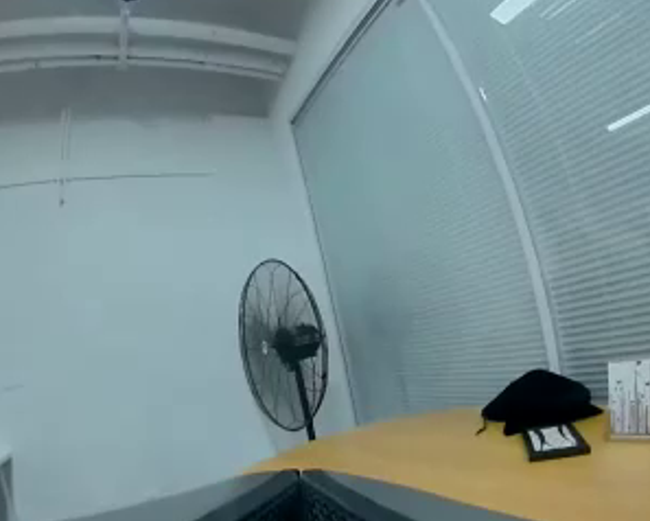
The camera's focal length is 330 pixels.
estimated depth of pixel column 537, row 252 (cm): 83.5
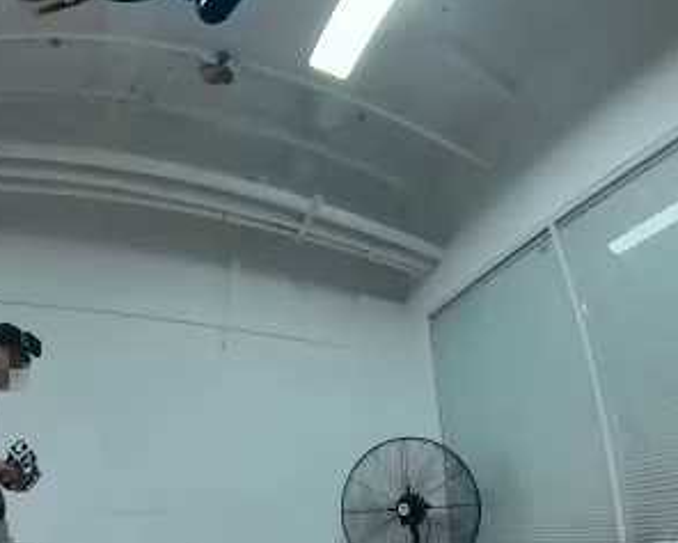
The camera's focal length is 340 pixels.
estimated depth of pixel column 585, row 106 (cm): 158.9
